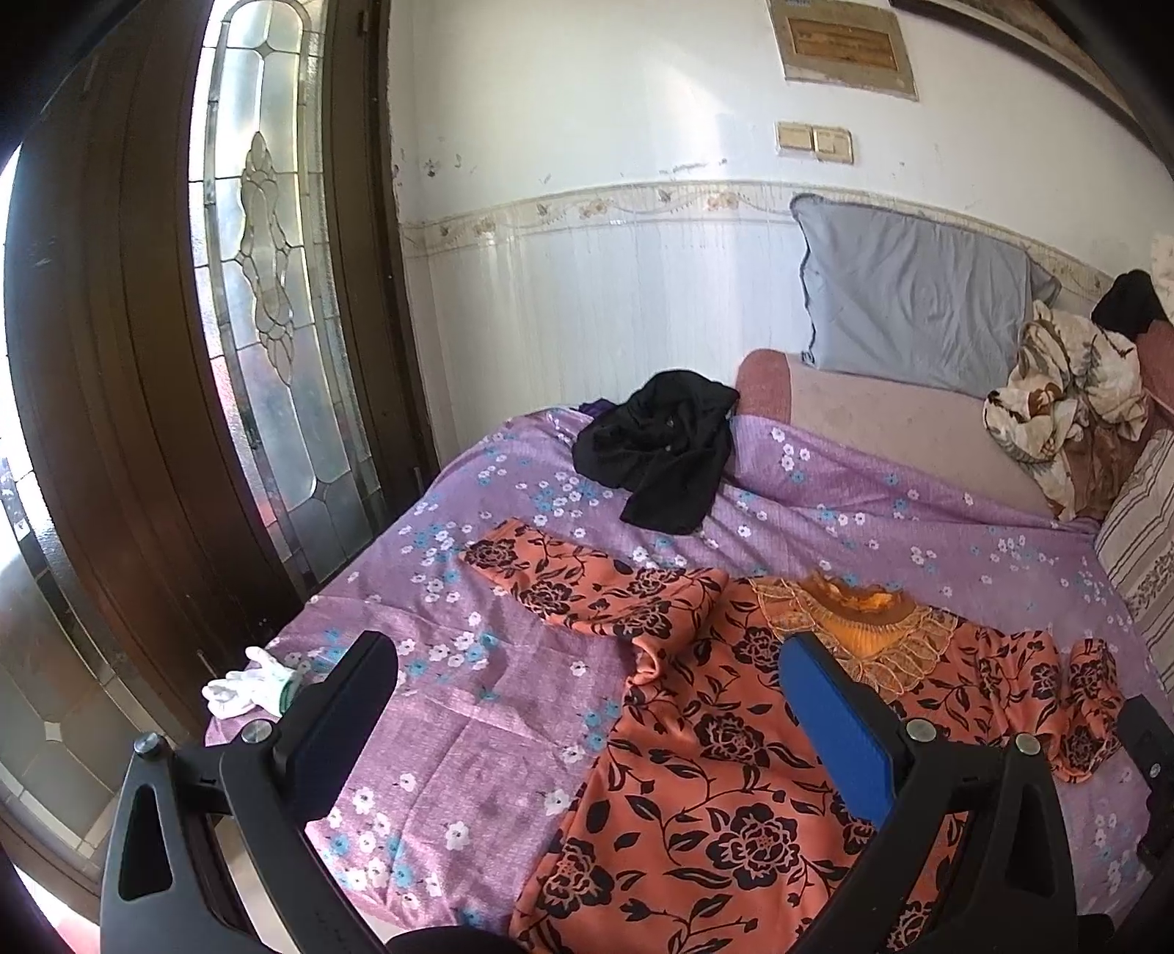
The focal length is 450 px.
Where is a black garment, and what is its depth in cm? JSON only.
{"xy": [666, 445], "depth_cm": 71.3}
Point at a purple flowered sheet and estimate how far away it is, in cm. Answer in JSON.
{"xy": [503, 707], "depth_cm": 38.2}
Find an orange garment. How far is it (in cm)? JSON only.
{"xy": [706, 829], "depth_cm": 27.1}
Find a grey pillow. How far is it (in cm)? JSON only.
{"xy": [910, 299], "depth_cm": 65.0}
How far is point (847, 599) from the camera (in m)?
0.484
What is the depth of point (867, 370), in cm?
73.3
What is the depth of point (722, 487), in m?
0.704
